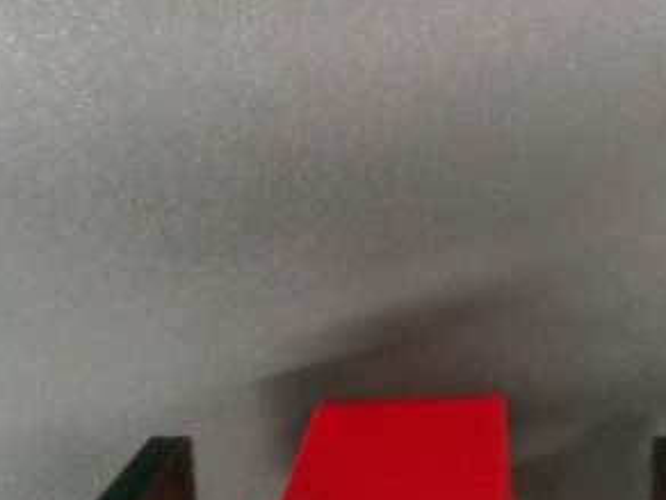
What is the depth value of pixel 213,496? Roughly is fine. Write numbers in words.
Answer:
Seventeen centimetres
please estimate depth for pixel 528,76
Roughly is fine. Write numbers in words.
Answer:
Fourteen centimetres
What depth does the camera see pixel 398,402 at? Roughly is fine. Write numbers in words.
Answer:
Sixteen centimetres
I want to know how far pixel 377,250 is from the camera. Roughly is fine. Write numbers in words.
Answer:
Fifteen centimetres
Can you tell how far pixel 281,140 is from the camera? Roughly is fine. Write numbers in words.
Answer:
Fifteen centimetres
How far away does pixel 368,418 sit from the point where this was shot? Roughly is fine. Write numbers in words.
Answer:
Fifteen centimetres
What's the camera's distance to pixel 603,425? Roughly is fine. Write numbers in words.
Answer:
Fifteen centimetres
